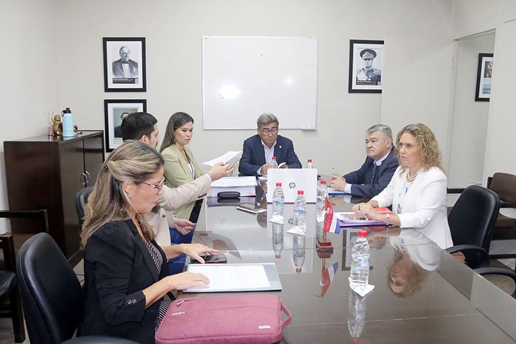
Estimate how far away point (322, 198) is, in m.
2.666
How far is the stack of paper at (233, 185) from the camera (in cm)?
331.6
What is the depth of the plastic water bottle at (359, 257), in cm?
156.5
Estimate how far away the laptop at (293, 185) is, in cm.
272.7
